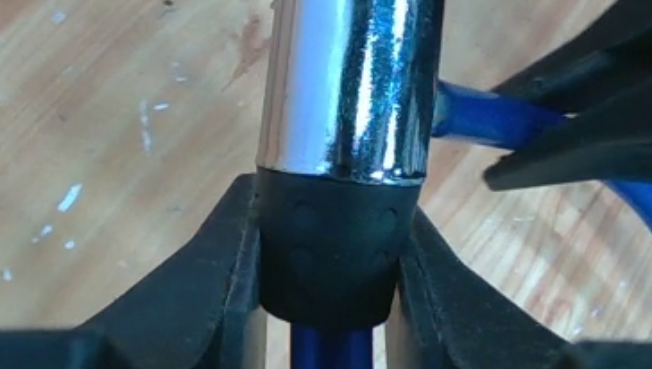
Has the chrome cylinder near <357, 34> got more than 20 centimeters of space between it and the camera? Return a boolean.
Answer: False
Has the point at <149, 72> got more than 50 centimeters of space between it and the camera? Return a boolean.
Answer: False
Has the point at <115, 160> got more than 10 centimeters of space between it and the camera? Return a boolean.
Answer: True
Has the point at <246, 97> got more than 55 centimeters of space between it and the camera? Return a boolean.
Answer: False
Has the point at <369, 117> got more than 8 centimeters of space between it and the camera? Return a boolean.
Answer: True
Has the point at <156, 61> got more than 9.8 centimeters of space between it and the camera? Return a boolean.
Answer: True
